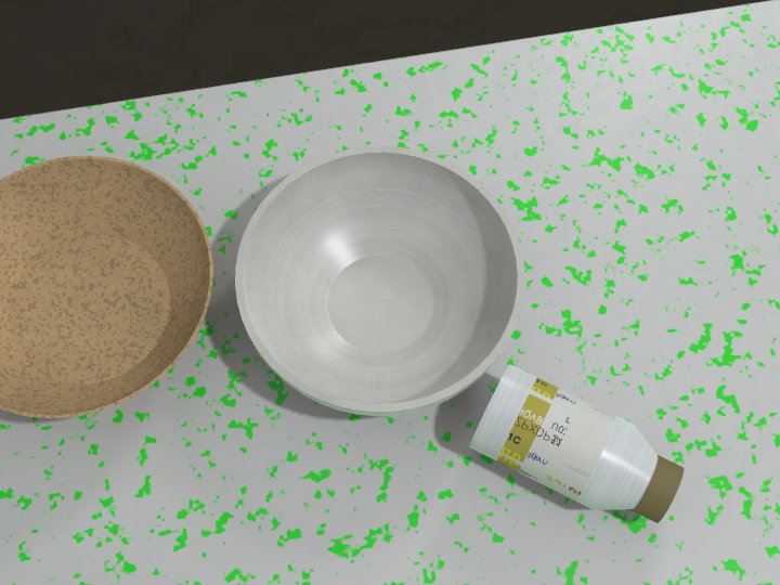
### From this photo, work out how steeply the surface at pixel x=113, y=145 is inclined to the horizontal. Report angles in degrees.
0

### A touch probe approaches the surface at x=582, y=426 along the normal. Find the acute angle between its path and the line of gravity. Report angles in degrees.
11

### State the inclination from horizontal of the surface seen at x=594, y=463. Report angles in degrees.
23

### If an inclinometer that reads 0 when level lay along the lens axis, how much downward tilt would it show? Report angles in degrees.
67

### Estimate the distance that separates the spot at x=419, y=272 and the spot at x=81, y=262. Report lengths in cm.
19

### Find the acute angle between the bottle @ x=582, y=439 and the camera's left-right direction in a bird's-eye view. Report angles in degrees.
28

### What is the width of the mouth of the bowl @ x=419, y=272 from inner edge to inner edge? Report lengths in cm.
14

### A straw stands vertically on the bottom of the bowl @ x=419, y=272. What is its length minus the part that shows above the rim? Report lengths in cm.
4

